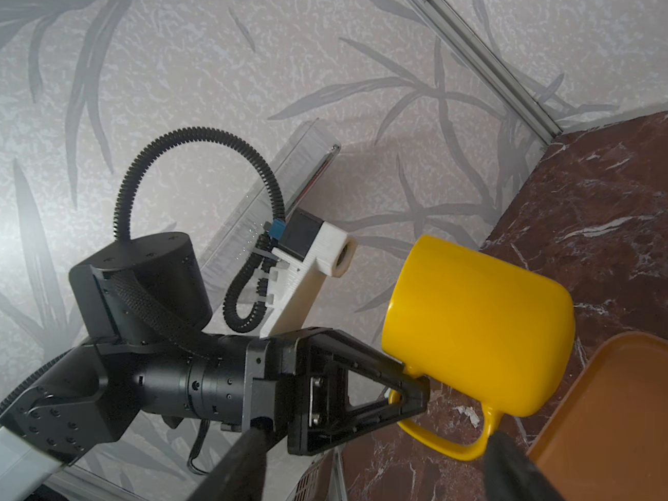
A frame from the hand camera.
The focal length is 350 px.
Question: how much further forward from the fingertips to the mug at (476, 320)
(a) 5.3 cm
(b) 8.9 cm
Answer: b

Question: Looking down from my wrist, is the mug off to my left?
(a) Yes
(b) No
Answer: b

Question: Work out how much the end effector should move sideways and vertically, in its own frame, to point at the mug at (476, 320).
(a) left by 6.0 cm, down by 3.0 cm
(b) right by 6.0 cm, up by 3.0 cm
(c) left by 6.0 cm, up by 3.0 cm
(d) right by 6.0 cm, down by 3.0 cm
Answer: d

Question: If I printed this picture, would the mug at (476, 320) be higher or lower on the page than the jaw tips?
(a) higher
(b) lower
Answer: a

